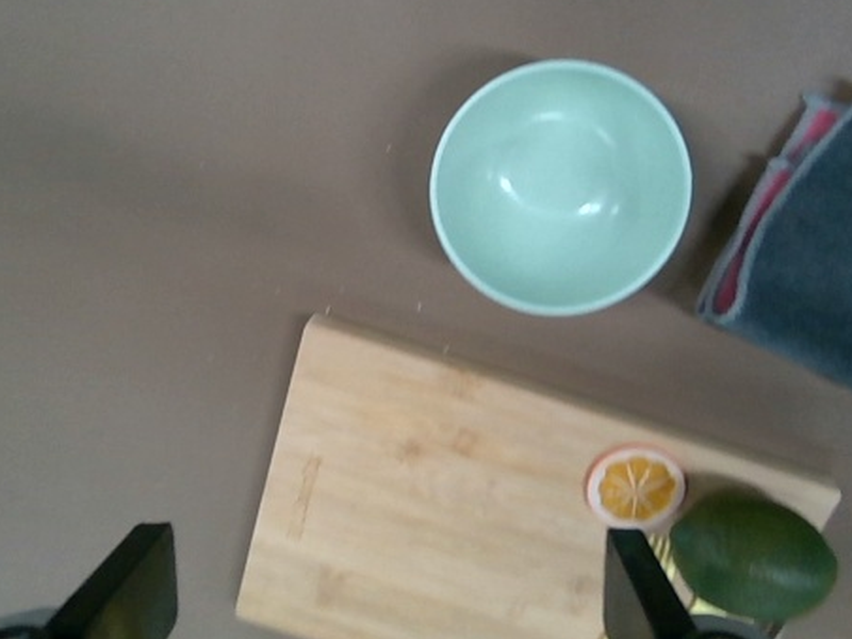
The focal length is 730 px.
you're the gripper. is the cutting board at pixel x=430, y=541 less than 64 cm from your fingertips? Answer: yes
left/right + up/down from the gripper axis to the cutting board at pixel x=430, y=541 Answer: right 0.4 cm, down 14.2 cm
